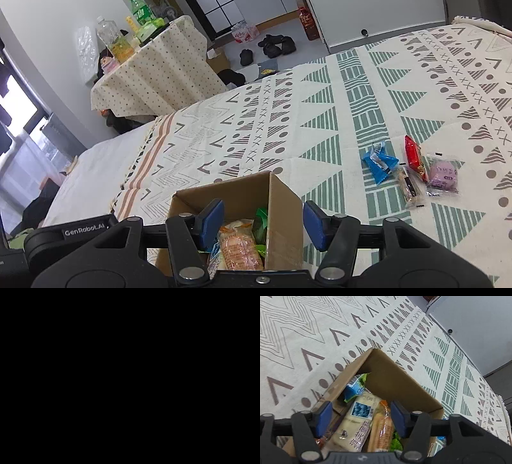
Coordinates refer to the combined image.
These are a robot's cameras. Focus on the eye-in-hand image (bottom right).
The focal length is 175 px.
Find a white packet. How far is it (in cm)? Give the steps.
Position in the image: (356, 424)
Opposite edges: (345, 415), (370, 430)
Size in the image = √((370 − 345)² + (430 − 415)²) = 29 px
Physical size ≈ 4.1 cm
Depth = focal length × physical size ÷ size in the image = 175 × 4.1 ÷ 29 = 24.7 cm
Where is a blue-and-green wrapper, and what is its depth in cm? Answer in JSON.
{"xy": [355, 389], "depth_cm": 25.4}
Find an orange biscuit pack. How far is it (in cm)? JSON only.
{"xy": [383, 429], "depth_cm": 22.9}
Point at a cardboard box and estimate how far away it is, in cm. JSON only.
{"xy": [394, 380], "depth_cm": 26.4}
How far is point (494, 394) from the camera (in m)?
0.613
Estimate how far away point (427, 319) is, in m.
0.592
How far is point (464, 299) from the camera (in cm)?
125.0
